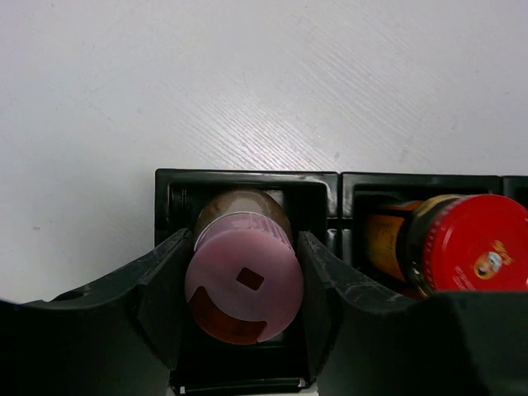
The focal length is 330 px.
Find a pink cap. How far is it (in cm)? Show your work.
Pixel: (244, 275)
Edge pixels: (216, 220), (267, 339)
Apparent span = √((267 - 216)² + (339 - 220)²) = 129 px
True span ≈ 5.1 cm
Depth = focal length · true span / apparent span = 330 · 5.1 / 129 = 13.0 cm
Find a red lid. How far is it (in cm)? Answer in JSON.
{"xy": [475, 249], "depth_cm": 16.5}
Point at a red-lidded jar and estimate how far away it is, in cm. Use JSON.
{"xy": [444, 242], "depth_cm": 16.4}
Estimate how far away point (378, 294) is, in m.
0.08
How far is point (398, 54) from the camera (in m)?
0.30
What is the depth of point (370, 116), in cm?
30.1
